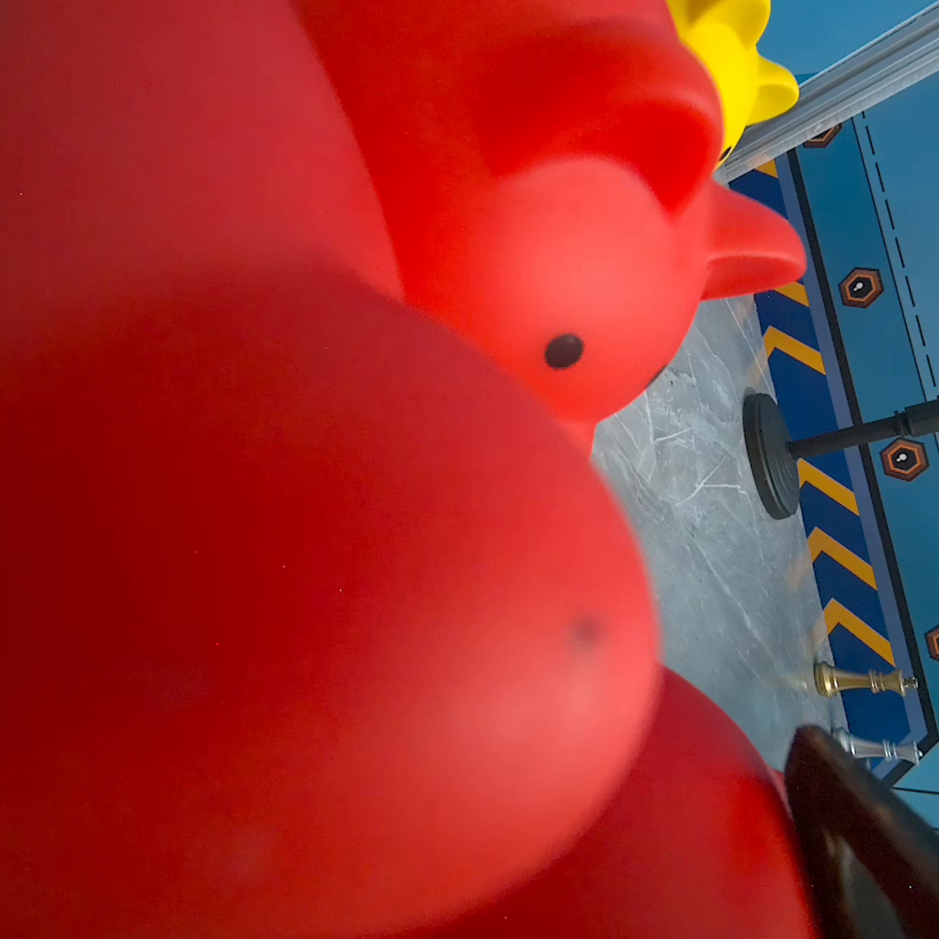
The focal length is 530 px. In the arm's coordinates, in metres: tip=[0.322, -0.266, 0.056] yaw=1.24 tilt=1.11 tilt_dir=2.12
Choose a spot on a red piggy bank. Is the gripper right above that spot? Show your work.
Red piggy bank: at (535, 115)
Spot straight below the gripper: (542, 759)
Offset right in the picture ~ -0.040 m
Offset up in the picture ~ 0.082 m
Picture right, in the arm's axes = (cos(yaw), sin(yaw)) = (cos(1.24), sin(1.24)) = (0.325, 0.946)
Picture up, in the arm's axes = (-sin(yaw), cos(yaw)) = (-0.946, 0.325)
Move = offset right * picture right + offset up * picture up = -0.040 * (0.325, 0.946) + 0.082 * (-0.946, 0.325) = (-0.091, -0.011) m
Target = tip + move = (0.322, -0.266) + (-0.091, -0.011) = (0.231, -0.277) m
Distance to move = sqrt((-0.091)**2 + (-0.011)**2) = 0.092 m
Lined up (within 0.02 m)? 0.092 >= 0.02, so no
